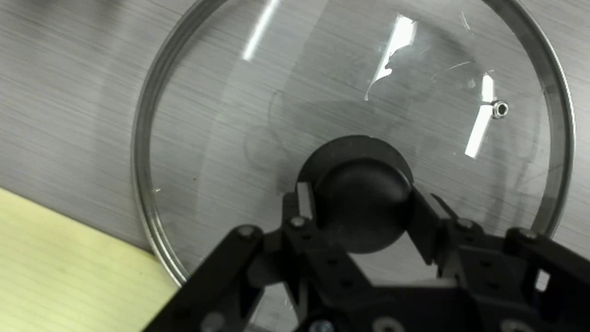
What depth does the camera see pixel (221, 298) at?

3.5 in

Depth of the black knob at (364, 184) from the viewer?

5.9 in

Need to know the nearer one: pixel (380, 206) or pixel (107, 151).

pixel (380, 206)

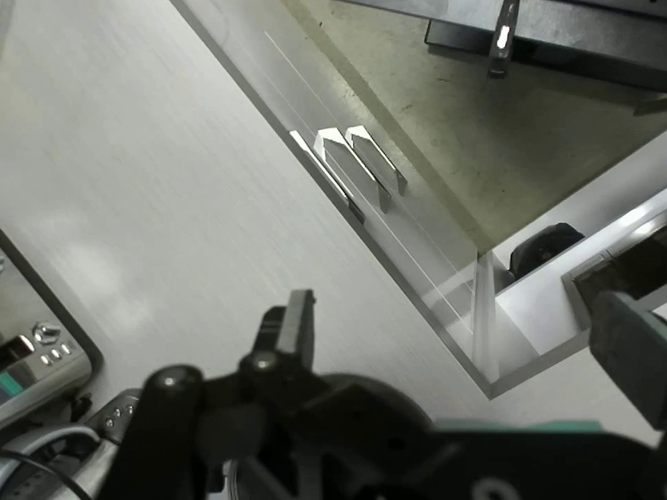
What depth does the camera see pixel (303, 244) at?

24.3 in

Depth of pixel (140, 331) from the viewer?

28.7 in

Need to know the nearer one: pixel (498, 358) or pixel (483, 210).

pixel (498, 358)

